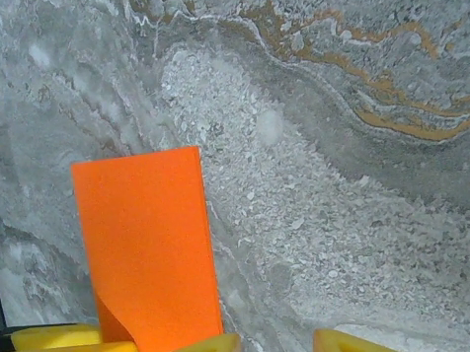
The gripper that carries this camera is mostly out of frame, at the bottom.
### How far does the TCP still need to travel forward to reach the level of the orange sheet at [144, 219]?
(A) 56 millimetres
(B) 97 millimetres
(B) 97 millimetres

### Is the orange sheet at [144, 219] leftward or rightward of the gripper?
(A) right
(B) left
(B) left

